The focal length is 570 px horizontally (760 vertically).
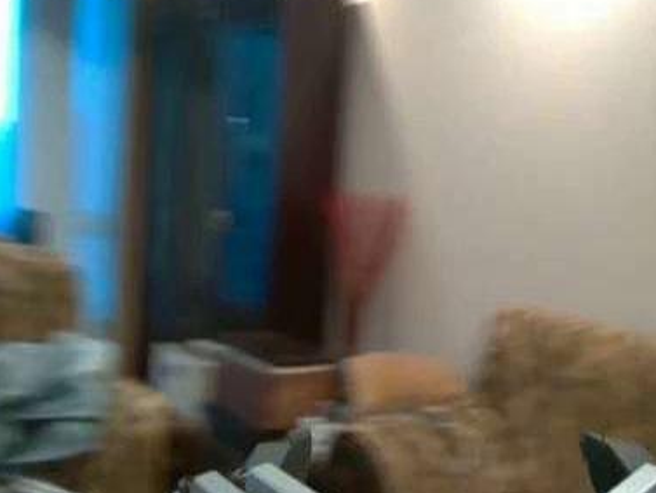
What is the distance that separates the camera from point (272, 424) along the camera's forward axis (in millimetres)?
2125

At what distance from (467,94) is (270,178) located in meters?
1.027

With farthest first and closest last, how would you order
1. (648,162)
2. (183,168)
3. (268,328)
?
(183,168) > (268,328) > (648,162)

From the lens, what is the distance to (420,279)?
262.7cm

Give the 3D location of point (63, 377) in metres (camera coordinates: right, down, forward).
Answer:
(-0.700, 0.264, 1.637)

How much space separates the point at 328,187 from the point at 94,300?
1.917 meters

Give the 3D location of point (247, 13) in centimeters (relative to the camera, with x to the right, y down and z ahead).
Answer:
(-40.1, -90.7, 304.6)

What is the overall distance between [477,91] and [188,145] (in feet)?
6.039

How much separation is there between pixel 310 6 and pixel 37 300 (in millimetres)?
1620

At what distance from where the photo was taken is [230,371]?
2.335 metres

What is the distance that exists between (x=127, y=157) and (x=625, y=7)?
325.8cm

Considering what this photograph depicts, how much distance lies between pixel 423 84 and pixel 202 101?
4.607 feet

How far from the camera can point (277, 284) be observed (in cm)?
289.5

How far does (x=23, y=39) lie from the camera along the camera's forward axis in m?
3.725

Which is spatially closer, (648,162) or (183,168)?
(648,162)

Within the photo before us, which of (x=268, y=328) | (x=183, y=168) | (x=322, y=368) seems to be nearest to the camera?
(x=322, y=368)

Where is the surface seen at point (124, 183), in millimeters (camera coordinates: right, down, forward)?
(-1360, -318, 4110)

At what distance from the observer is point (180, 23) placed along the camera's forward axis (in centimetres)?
369.3

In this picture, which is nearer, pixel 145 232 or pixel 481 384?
pixel 481 384

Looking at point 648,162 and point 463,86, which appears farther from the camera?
point 463,86

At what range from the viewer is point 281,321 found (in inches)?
115.22

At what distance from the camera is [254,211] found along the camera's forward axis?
2984mm

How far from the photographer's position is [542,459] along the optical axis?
5.752 feet
